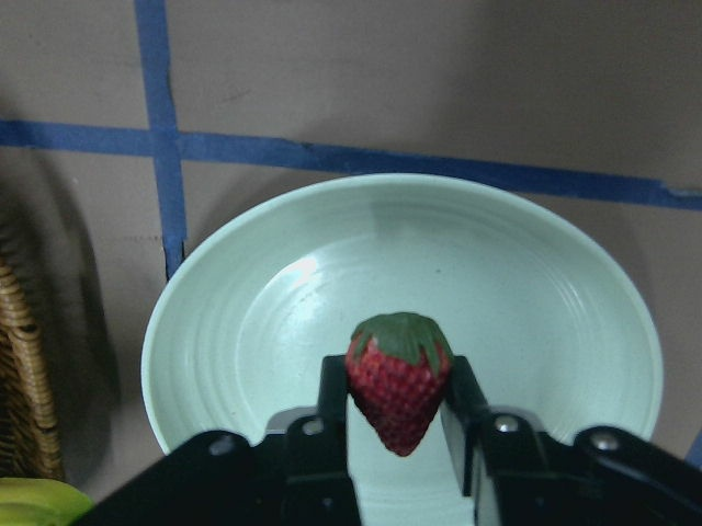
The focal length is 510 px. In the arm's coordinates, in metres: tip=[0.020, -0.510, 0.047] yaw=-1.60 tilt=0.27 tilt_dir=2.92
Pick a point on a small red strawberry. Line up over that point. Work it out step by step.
Small red strawberry: pixel (398, 361)
Going straight down, the gripper lands at: (396, 385)
Gap right in the picture ≈ 0.000 m
Gap up in the picture ≈ 0.020 m
Picture right, in the arm's axes = (cos(yaw), sin(yaw)) = (cos(-1.60), sin(-1.60)) = (-0.029, -1.000)
Picture up, in the arm's axes = (-sin(yaw), cos(yaw)) = (1.000, -0.029)
Move = gap right · picture right + gap up · picture up = 0.000 · (-0.029, -1.000) + 0.020 · (1.000, -0.029) = (0.020, -0.001) m
Target = tip + move = (0.020, -0.510) + (0.020, -0.001) = (0.040, -0.511) m
Distance to move = √(0.020² + (-0.001)²) = 0.02002 m
Already lined up (within 0.02 m)? 0.02002 ≥ 0.02, so no
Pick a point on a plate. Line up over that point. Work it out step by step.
Plate: pixel (550, 322)
Going straight down, the gripper lands at: (396, 385)
Gap right in the picture ≈ 0.057 m
Gap up in the picture ≈ -0.004 m
Picture right, in the arm's axes = (cos(yaw), sin(yaw)) = (cos(-1.60), sin(-1.60)) = (-0.029, -1.000)
Picture up, in the arm's axes = (-sin(yaw), cos(yaw)) = (1.000, -0.029)
Move = gap right · picture right + gap up · picture up = 0.057 · (-0.029, -1.000) + (-0.004) · (1.000, -0.029) = (-0.006, -0.057) m
Target = tip + move = (0.020, -0.510) + (-0.006, -0.057) = (0.014, -0.567) m
Distance to move = √((-0.006)² + (-0.057)²) = 0.057 m
Already lined up (within 0.02 m)? 0.057 ≥ 0.02, so no
